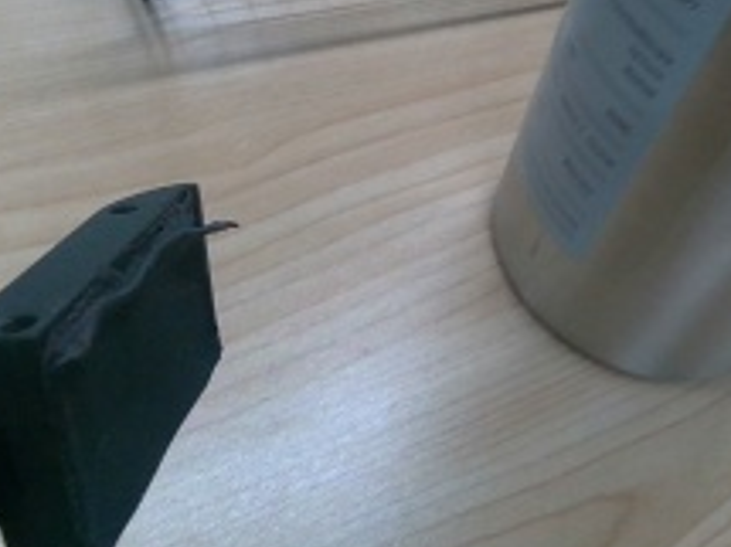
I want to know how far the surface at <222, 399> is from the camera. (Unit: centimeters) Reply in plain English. Relative to the camera, the surface at <222, 399> sits at a depth of 17.0 centimeters.
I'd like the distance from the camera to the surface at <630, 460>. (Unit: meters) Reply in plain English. The estimated depth of the surface at <630, 460> from the camera is 0.170 meters.
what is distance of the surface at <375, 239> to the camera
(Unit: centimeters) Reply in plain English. From where the picture was taken, the surface at <375, 239> is about 19.9 centimeters away.
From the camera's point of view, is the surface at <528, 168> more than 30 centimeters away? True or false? false
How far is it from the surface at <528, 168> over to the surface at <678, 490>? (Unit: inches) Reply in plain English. The real-world distance between the surface at <528, 168> and the surface at <678, 490> is approximately 3.3 inches.
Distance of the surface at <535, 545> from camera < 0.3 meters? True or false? true
